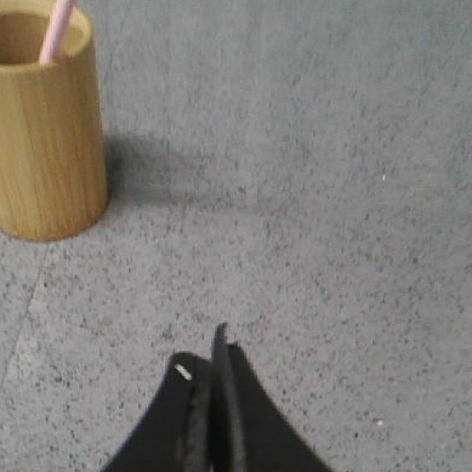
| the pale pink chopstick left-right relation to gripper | left |
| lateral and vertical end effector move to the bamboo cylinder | 0.093 m to the left / 0.016 m up |
